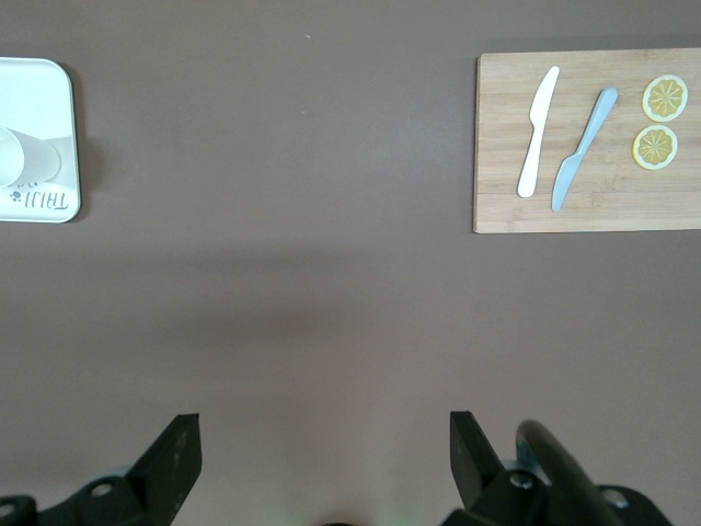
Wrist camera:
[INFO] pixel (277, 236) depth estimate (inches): 24.2
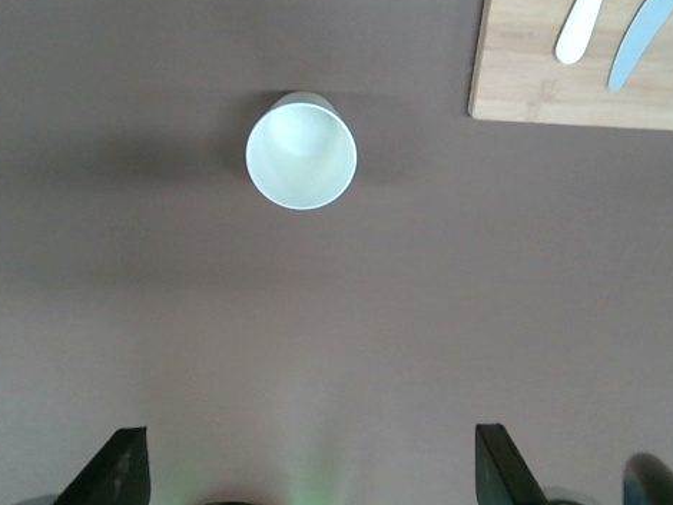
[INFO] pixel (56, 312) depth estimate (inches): 20.7
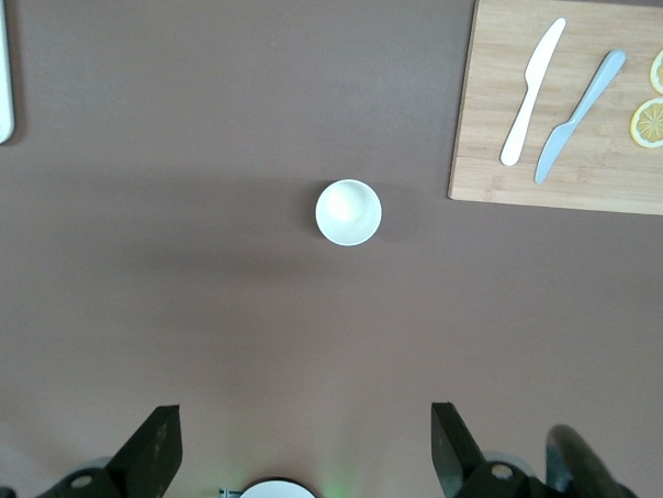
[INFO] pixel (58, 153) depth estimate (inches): 21.8
